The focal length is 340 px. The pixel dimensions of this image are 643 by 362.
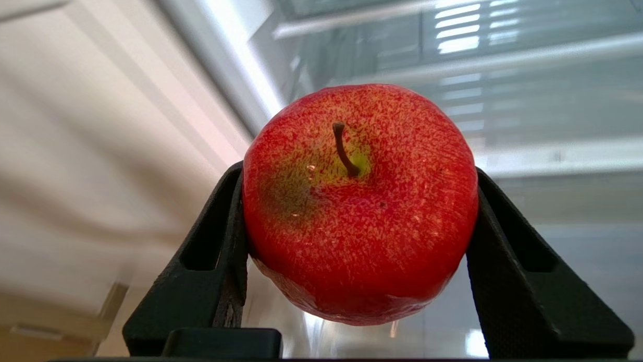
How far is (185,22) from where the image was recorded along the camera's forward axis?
0.798ft

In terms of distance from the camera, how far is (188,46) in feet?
0.851

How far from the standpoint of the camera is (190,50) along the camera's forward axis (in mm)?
262

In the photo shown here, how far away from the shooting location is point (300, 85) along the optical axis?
323mm

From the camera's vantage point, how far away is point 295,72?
31.4 cm

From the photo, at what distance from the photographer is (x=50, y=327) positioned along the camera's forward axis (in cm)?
118.1

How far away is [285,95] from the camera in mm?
318

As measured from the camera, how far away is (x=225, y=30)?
10.03 inches

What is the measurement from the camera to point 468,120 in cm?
34.8
